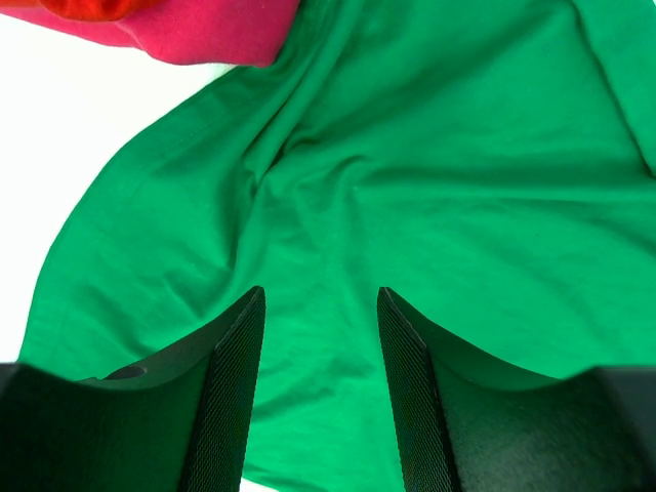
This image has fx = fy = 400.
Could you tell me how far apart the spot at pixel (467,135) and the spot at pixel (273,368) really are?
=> That's roughly 198 millimeters.
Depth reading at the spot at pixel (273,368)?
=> 286 millimeters.
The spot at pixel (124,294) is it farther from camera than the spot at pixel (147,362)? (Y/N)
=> Y
